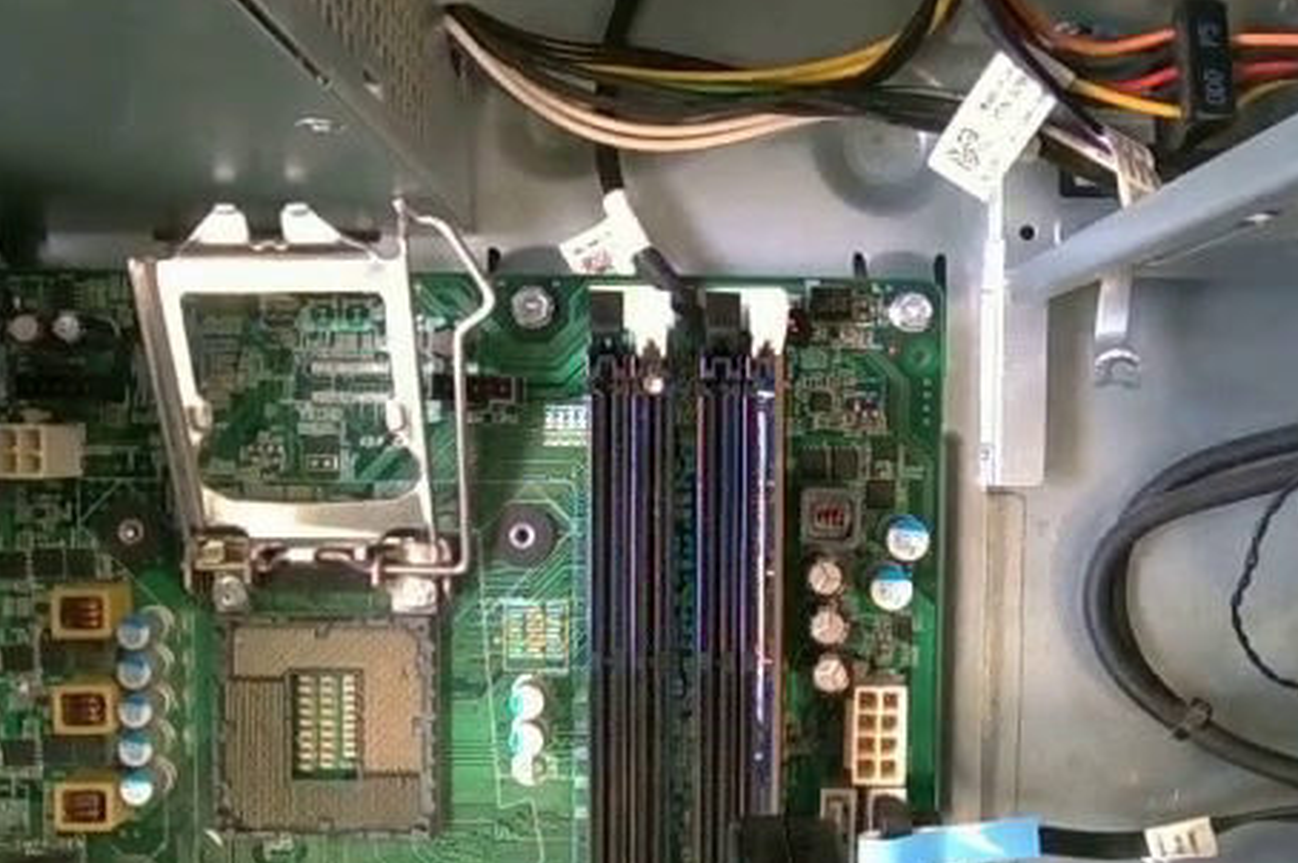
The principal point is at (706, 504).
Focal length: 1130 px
What is the 3D position of the ram relative to the camera, given as x, y, z in cm with axes x right, y up, z backward?
(1.0, -1.4, -20.3)

What is the position of the empty processor socket expressed in the camera frame? Axes: x right, y up, z backward. Answer in cm.
(-7.4, -3.9, -21.7)

